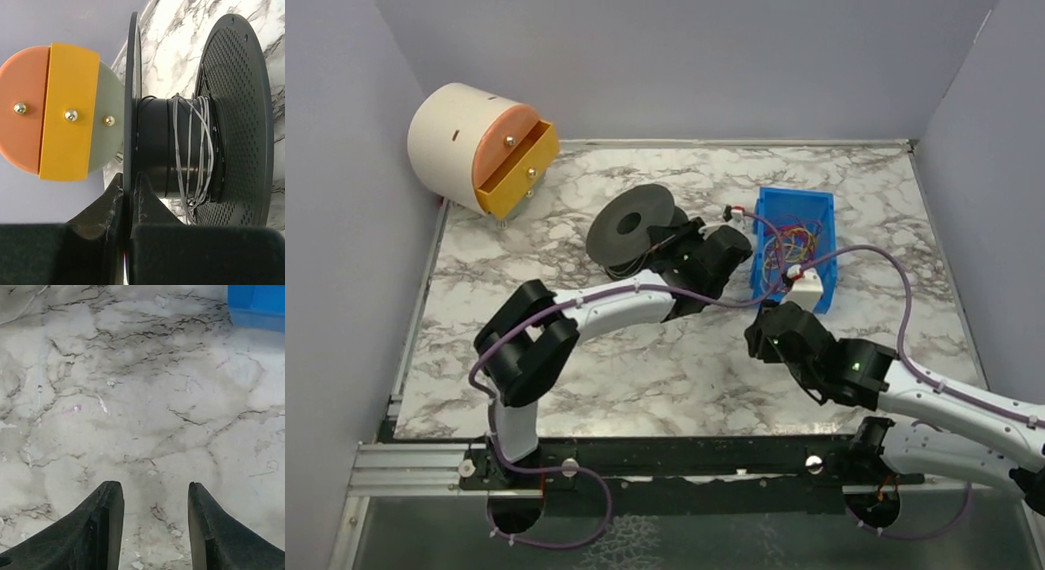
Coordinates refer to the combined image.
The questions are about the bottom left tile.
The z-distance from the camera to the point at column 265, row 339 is 252 mm.
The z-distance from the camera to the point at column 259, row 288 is 199 mm.
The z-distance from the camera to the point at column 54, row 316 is 308 mm.
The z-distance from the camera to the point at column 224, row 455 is 255 mm.
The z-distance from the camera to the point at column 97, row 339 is 294 mm.
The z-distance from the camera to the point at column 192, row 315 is 270 mm.
